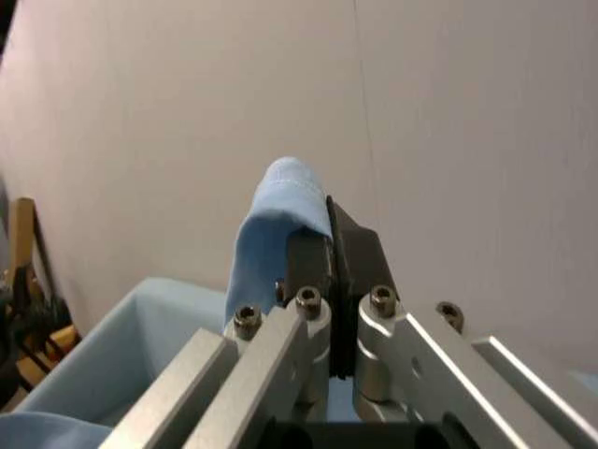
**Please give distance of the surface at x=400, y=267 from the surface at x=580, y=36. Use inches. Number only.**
14.9

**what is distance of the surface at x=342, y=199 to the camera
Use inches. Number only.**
26.7

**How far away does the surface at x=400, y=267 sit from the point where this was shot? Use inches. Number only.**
24.8

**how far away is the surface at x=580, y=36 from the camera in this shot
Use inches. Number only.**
15.6

